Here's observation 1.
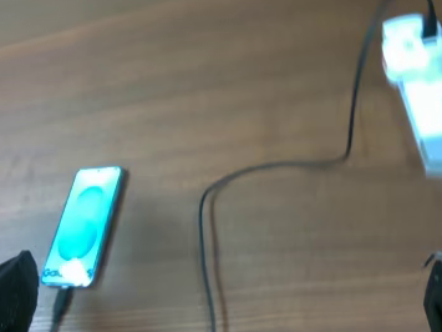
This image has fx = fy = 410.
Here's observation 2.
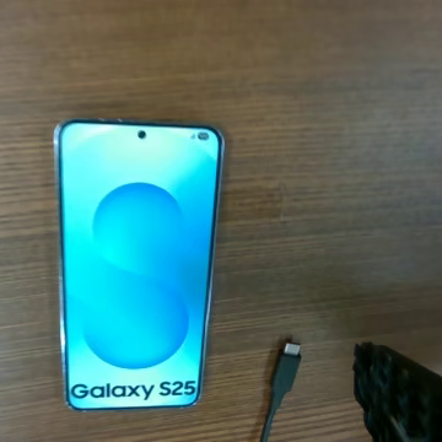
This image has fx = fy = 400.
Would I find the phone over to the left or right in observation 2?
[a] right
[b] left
[b] left
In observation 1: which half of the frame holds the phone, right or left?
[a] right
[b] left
[b] left
